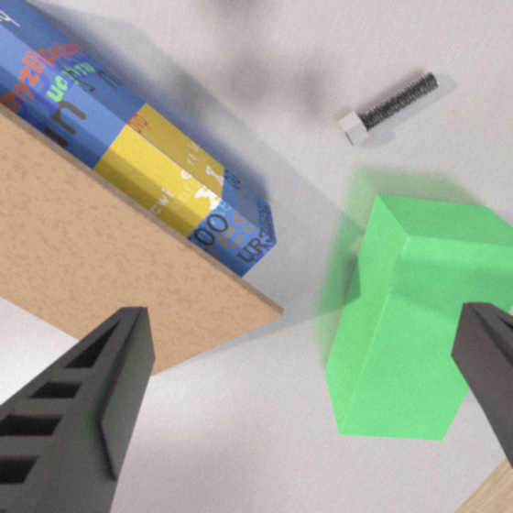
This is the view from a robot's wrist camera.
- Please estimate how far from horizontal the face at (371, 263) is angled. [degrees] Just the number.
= 90
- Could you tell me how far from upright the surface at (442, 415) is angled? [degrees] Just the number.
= 90
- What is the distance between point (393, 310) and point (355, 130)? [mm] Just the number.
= 77
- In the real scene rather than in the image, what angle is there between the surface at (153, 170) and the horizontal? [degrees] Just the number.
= 0
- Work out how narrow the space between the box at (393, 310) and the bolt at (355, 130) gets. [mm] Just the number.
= 27
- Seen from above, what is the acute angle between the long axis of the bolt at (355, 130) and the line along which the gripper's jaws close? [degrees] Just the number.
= 32
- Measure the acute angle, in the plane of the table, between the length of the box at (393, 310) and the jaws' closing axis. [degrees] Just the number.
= 81
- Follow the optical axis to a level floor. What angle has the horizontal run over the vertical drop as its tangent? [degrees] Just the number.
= 30
